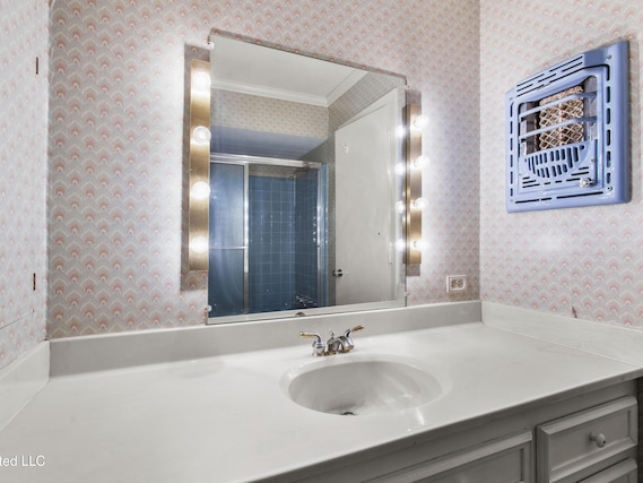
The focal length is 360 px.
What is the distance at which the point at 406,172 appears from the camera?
1.58 m

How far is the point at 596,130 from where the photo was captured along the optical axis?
4.08 feet

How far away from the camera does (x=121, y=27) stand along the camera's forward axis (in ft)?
3.57

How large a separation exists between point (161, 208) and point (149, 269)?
0.65ft

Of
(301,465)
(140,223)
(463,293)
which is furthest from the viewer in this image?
(463,293)

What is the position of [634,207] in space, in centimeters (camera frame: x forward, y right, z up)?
(120, 100, 11)

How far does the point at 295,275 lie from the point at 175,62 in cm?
82

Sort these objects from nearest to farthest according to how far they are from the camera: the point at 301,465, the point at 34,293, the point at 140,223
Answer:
the point at 301,465
the point at 34,293
the point at 140,223

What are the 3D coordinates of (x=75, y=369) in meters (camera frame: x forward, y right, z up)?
(1.01, -0.71, -0.37)

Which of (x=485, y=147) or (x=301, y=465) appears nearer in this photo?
(x=301, y=465)

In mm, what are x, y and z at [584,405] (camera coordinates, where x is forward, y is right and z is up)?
(1035, 730, -455)

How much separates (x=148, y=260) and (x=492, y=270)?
4.74 feet

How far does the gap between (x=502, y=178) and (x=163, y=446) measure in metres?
1.62

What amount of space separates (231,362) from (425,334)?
808mm

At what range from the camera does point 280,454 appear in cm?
66

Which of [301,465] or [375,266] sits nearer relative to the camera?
[301,465]

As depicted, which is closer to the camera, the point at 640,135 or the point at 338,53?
the point at 640,135

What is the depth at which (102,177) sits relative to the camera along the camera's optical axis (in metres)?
1.07

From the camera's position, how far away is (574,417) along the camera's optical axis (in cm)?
101

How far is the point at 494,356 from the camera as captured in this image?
124cm

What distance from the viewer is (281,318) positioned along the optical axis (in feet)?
4.27

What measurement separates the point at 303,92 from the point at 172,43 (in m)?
0.47

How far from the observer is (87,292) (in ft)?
3.45
